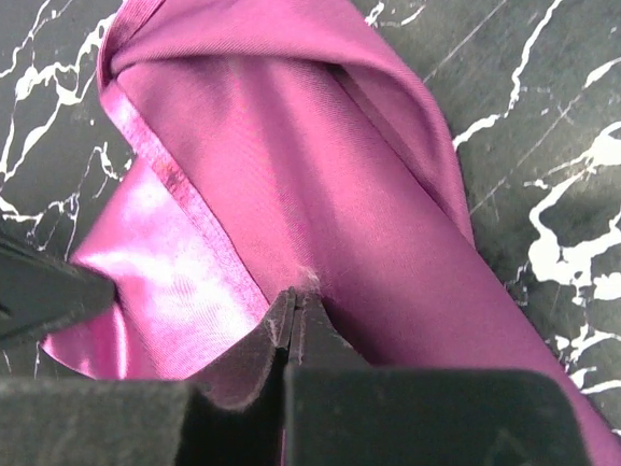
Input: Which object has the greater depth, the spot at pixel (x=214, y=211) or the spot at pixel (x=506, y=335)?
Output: the spot at pixel (x=214, y=211)
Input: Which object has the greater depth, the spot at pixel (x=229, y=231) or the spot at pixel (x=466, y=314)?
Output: the spot at pixel (x=229, y=231)
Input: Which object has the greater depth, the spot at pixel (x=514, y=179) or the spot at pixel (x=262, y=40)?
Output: the spot at pixel (x=262, y=40)
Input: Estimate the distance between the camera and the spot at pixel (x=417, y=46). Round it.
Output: 14 cm
